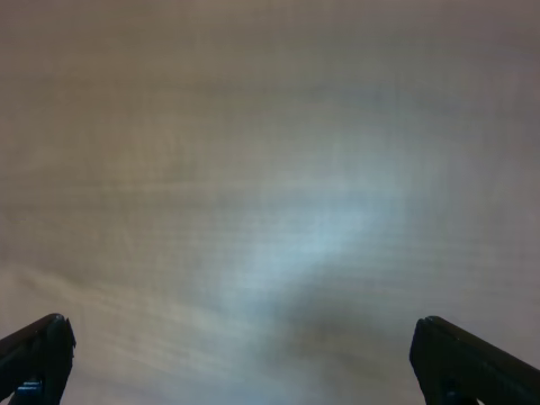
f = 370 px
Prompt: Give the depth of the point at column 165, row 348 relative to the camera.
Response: approximately 30.9 cm

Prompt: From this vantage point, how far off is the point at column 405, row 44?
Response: approximately 33.2 cm

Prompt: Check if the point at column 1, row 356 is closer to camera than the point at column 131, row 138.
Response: yes

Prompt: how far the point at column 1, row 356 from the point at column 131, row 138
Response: approximately 31.3 cm

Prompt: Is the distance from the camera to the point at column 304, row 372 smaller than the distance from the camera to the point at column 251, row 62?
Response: yes

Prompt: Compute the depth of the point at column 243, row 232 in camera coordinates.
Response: approximately 31.9 cm

